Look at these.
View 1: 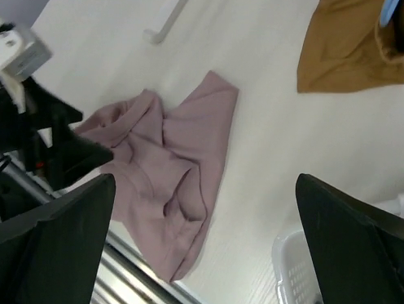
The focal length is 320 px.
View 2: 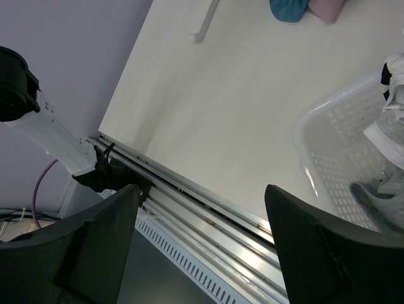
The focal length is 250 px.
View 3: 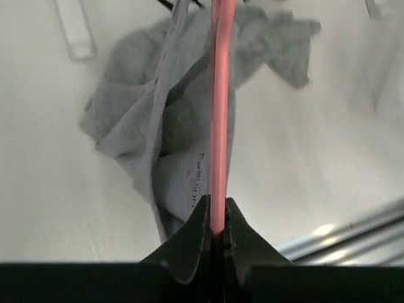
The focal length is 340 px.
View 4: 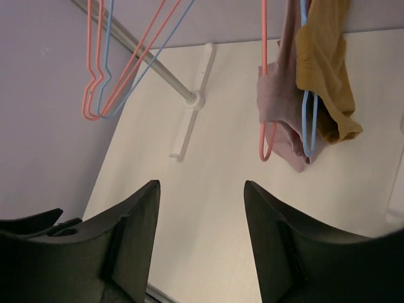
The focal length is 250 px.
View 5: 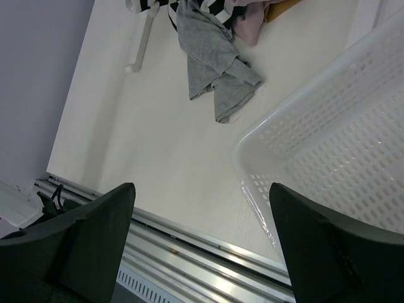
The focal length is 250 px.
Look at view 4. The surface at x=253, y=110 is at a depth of 62.6 centimetres.
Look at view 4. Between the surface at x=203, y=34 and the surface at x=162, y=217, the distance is 54.1 centimetres.
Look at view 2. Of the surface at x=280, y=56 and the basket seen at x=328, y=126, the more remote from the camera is the surface at x=280, y=56.
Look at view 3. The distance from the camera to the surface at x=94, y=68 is 47.2 centimetres.
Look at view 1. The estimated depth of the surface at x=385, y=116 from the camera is 46.1 centimetres.
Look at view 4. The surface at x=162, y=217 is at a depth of 66.5 centimetres.
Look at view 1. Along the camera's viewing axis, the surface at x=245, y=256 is 48.2 centimetres out.
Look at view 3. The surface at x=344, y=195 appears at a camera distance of 50.4 centimetres.
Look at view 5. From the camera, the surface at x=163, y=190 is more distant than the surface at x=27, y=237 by 45.6 centimetres.
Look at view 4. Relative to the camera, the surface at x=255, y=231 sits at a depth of 12.1 centimetres.
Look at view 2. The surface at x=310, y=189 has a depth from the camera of 29.0 centimetres.
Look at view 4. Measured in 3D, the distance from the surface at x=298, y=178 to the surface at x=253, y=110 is 20.6 centimetres.
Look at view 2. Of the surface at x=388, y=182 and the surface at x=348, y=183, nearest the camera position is the surface at x=388, y=182.
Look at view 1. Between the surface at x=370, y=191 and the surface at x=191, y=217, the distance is 26.6 centimetres.
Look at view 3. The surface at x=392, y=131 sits 54.0 centimetres from the camera.
